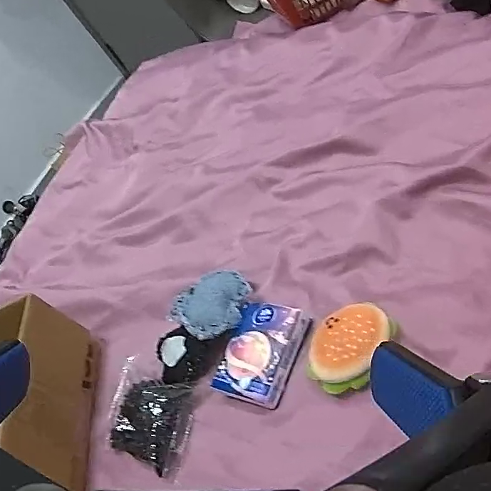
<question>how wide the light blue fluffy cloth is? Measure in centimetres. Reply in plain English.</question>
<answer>The width across the light blue fluffy cloth works out to 5.8 centimeters.</answer>
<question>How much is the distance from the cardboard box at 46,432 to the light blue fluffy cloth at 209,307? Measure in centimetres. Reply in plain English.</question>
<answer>The vector from the cardboard box at 46,432 to the light blue fluffy cloth at 209,307 has a length of 16.6 centimeters.</answer>
